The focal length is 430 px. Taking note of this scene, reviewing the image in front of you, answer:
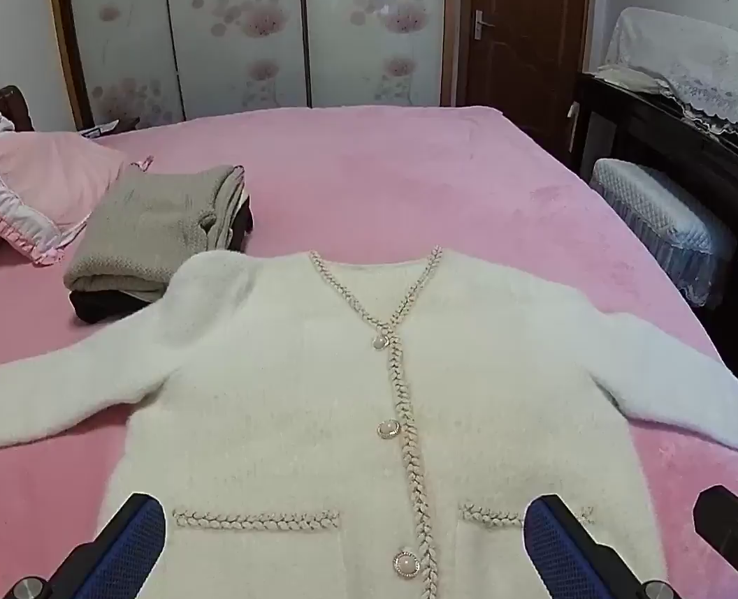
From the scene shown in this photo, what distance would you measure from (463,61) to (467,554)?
2.776 m

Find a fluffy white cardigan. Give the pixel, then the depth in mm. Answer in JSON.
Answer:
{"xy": [314, 435], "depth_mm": 366}

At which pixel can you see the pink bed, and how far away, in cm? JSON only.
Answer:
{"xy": [412, 183], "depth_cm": 84.7}

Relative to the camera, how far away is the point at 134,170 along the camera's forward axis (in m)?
0.672

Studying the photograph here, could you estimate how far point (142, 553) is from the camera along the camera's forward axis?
0.255 feet

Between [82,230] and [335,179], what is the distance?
1.803 feet

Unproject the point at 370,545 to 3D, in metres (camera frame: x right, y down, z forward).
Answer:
(0.003, 0.180, 0.281)

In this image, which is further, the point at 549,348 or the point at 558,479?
the point at 549,348

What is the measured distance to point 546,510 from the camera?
9.4cm

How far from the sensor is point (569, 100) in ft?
8.213

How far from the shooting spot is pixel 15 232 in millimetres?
630

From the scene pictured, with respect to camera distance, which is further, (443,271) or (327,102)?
(327,102)

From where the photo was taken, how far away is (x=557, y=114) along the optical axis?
2579mm

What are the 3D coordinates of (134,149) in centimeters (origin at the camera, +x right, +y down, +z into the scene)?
(-76.5, -54.3, 124.1)

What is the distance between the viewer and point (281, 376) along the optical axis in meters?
0.421

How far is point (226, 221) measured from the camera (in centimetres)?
57.6

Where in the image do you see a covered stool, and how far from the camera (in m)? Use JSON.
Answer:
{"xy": [664, 225], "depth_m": 1.091}

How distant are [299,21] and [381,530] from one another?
214.7 cm

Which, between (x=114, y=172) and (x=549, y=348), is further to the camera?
(x=114, y=172)

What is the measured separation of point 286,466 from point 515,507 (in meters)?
0.199
